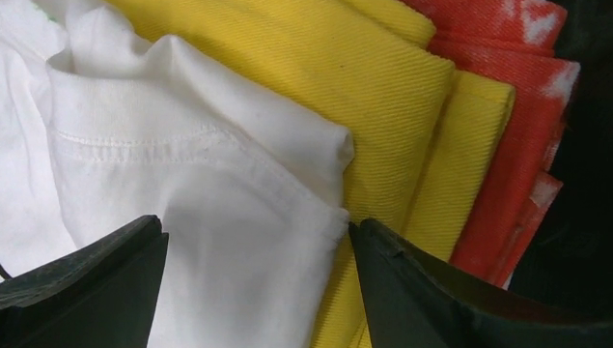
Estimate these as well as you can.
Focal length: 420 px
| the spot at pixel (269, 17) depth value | 15.7 centimetres |
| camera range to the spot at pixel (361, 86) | 13.4 centimetres |
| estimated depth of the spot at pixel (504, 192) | 14.3 centimetres |
